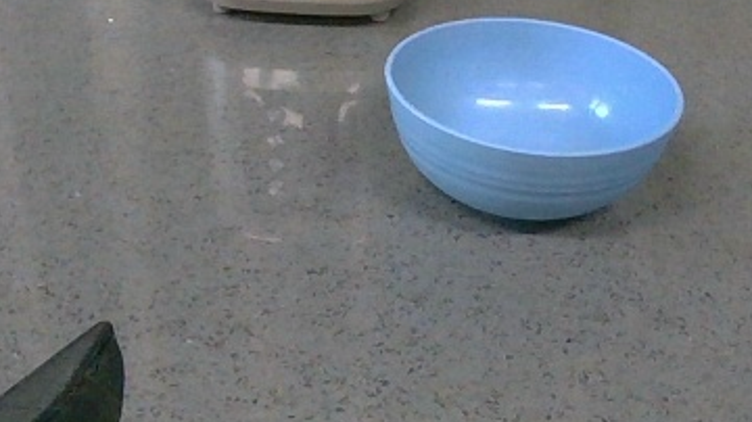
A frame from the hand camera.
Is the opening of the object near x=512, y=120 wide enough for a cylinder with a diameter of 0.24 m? no
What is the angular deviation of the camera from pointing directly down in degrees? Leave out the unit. 55
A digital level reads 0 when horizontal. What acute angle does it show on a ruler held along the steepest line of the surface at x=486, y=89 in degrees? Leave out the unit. 64
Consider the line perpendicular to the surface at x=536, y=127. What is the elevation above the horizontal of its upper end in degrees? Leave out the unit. 64
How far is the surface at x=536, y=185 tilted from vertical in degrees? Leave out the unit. 14
